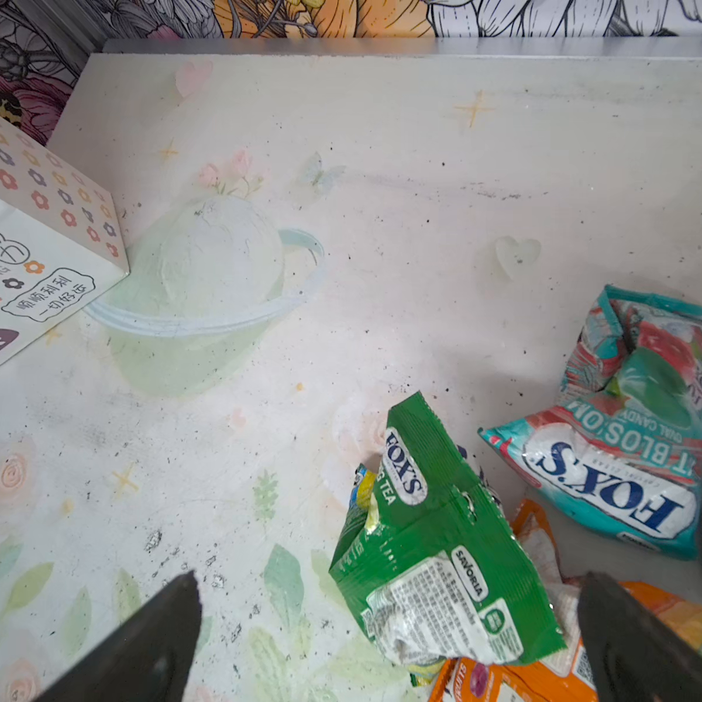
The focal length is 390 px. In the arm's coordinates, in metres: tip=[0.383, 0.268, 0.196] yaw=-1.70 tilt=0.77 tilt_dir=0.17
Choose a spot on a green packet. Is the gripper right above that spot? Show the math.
Green packet: pixel (437, 528)
Going straight down, the gripper lands at: (441, 543)
Gap right in the picture ~ -0.002 m
Gap up in the picture ~ 0.006 m
Picture right, in the arm's axes = (cos(yaw), sin(yaw)) = (cos(-1.70), sin(-1.70)) = (-0.129, -0.992)
Picture up, in the arm's axes = (-sin(yaw), cos(yaw)) = (0.992, -0.129)
Move = gap right * picture right + gap up * picture up = -0.002 * (-0.129, -0.992) + 0.006 * (0.992, -0.129) = (0.006, 0.001) m
New position = tip + move = (0.383, 0.268) + (0.006, 0.001) = (0.389, 0.269) m
Length of the move = sqrt(0.006**2 + 0.001**2) = 0.006 m
Lined up (within 0.02 m)? 0.006 < 0.02, so yes
